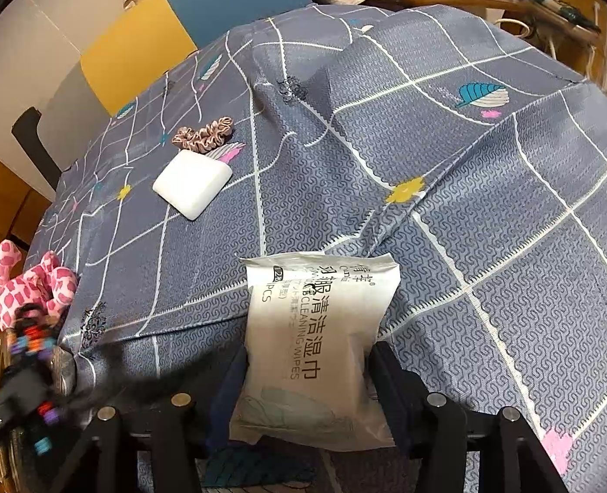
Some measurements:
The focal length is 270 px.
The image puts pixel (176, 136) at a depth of 0.275 metres.
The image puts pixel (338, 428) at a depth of 0.090 metres.
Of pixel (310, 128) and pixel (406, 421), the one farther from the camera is pixel (310, 128).
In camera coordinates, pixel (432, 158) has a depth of 0.156 metres.
